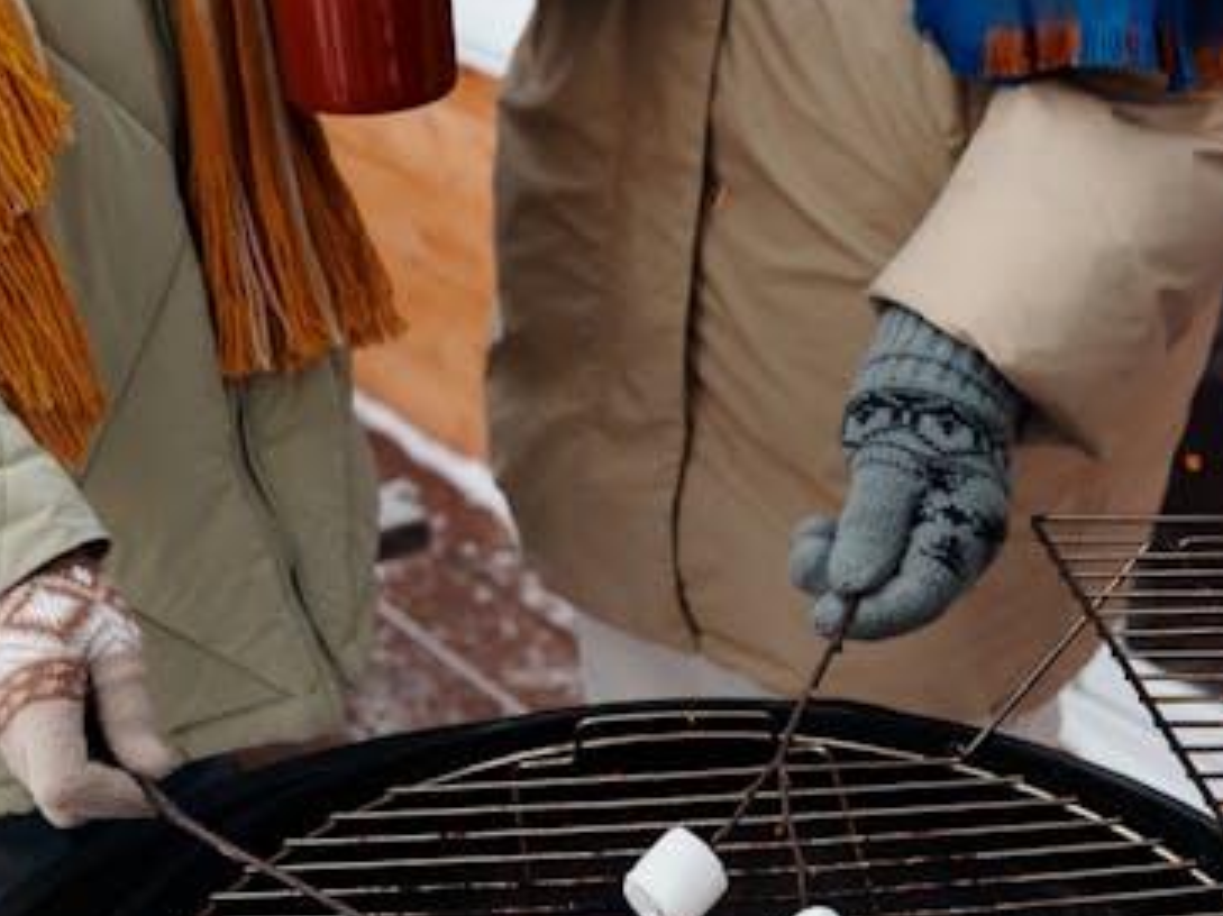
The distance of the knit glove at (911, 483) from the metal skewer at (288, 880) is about 0.31 m.
